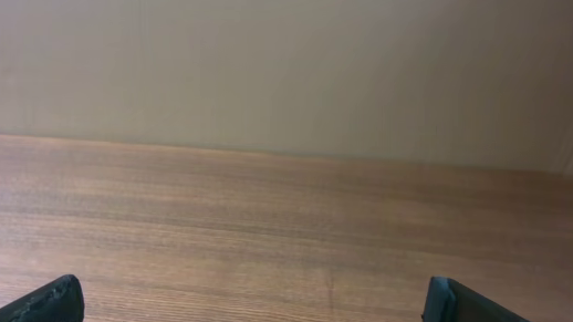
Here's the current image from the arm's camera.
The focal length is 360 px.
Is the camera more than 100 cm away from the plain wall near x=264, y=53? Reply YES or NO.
NO.
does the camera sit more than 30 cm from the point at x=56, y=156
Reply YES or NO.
YES.
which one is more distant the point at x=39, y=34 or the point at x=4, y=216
The point at x=39, y=34.
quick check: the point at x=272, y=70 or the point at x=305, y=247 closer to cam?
The point at x=305, y=247.
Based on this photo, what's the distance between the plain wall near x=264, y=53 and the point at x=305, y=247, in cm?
31.5 cm.
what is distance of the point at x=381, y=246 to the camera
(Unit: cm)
42.3 cm.
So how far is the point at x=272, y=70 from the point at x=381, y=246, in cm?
31.8 cm.
